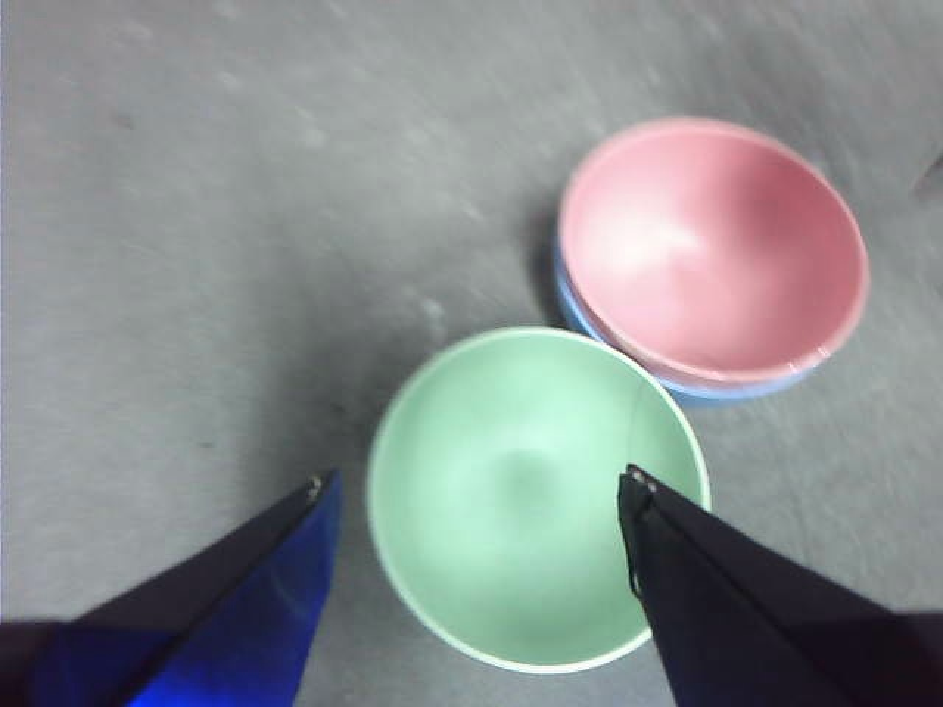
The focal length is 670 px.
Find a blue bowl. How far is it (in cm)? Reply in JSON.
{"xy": [693, 396], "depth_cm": 33.3}
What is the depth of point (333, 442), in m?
0.382
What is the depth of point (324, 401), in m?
0.393
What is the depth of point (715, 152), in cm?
38.3
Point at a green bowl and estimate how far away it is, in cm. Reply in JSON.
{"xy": [506, 442], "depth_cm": 37.0}
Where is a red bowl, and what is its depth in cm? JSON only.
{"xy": [715, 257], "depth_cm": 42.1}
